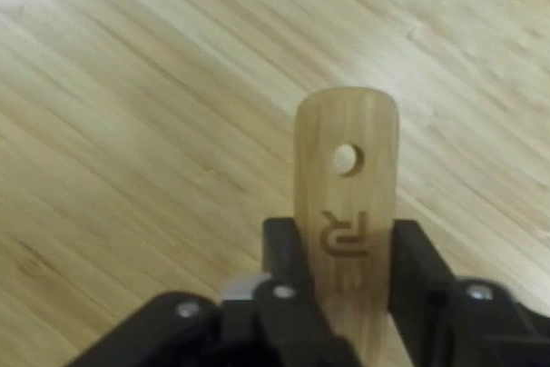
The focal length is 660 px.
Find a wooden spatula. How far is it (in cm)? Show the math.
Pixel: (346, 199)
Edges: (296, 223), (392, 228)
Size in pixels = sqrt((392 - 296)^2 + (228 - 223)^2) = 96 px
Actual size ≈ 2.3 cm
Depth = focal length * actual size / size in pixels = 660 * 2.3 / 96 = 15.8 cm
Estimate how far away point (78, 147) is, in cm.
21.2
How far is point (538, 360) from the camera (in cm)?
9.9
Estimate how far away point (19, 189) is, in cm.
21.1
